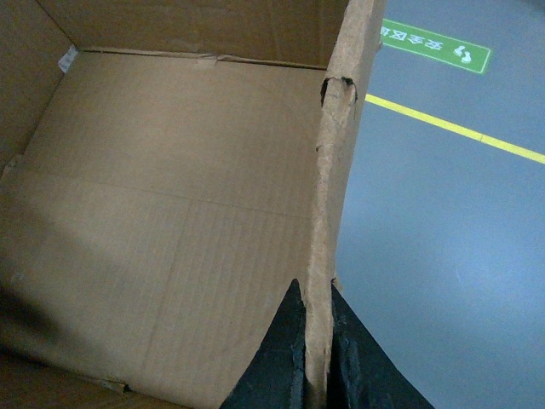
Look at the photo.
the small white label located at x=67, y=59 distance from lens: 35 cm
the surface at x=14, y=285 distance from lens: 27 cm
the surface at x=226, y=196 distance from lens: 28 cm
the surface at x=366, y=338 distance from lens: 7 cm
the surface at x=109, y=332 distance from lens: 25 cm
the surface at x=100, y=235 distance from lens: 28 cm
